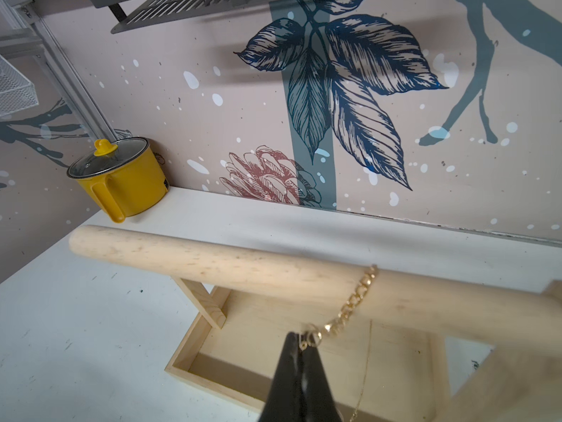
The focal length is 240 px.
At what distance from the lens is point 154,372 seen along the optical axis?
332mm

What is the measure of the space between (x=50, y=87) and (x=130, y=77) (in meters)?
0.21

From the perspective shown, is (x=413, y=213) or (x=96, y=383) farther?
(x=413, y=213)

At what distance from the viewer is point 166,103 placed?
0.56m

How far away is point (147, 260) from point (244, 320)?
0.26 meters

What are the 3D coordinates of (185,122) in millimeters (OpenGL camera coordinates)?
(-217, 189, -564)

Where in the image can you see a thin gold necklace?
[356, 296]

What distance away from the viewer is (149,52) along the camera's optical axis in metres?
0.49

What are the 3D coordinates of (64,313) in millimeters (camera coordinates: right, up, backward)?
(-364, -162, -436)

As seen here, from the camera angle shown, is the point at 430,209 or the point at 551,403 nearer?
the point at 551,403

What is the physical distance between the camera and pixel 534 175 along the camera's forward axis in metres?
0.32

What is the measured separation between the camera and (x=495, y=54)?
10.61 inches

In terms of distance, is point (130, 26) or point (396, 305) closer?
point (396, 305)

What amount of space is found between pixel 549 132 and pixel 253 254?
1.391 ft

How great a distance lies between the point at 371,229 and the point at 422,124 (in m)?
0.18

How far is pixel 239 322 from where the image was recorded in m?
0.35

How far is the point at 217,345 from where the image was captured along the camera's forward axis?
33.7 cm

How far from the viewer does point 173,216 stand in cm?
57.9
